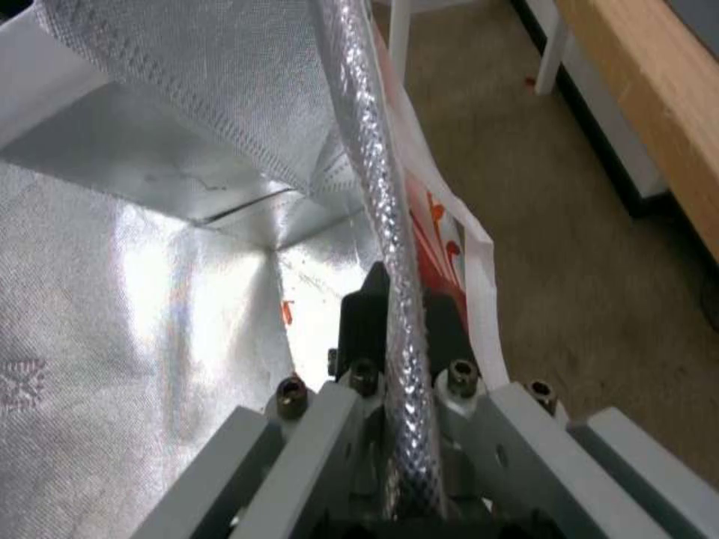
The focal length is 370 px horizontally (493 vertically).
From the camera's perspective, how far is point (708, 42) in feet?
0.621

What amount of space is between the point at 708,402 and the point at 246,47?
1079mm

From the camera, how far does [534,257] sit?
962mm

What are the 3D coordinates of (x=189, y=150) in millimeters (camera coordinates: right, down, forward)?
(-86, -47, 185)

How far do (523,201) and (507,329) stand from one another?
1.034ft

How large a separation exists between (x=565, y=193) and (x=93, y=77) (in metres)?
1.138

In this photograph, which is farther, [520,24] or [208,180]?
[520,24]

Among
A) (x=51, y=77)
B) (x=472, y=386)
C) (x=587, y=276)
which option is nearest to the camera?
(x=472, y=386)

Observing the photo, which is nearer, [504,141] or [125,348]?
[125,348]

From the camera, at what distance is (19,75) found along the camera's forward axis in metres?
0.133

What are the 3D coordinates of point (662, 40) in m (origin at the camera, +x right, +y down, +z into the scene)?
(0.165, -0.094, 0.195)

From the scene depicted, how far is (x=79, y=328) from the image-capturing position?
0.210 metres

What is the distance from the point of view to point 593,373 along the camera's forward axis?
830 millimetres

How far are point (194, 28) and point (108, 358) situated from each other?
0.165m

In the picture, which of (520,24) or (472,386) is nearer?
(472,386)

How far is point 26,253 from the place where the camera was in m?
0.188

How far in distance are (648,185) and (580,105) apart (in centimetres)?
29.7

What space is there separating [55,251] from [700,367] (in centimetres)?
114.8

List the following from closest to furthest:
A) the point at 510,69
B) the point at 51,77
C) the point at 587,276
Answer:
1. the point at 51,77
2. the point at 587,276
3. the point at 510,69

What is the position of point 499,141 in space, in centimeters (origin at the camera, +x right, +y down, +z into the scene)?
(43.9, -30.4, 112.6)

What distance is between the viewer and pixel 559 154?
42.88 inches

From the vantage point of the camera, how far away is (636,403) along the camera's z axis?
79.9 centimetres

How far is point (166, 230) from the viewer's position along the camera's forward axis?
243mm
